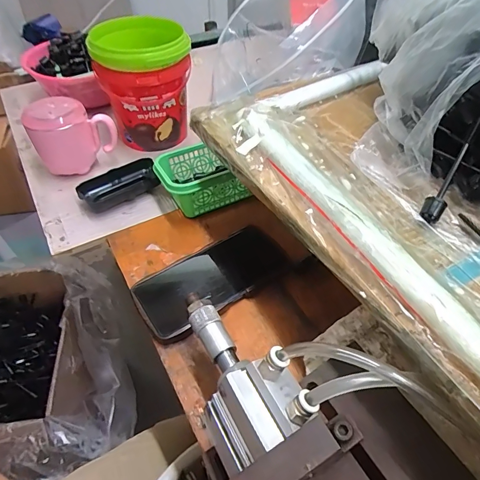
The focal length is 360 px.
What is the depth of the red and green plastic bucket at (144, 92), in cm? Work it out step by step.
Edges: (138, 15), (138, 151)
Actual span ≈ 20.5 cm
Span in pixels = 151 − 15 = 136 px
Distance from the camera = focal length × actual span / span in pixels = 360 × 20.5 / 136 = 54.3 cm
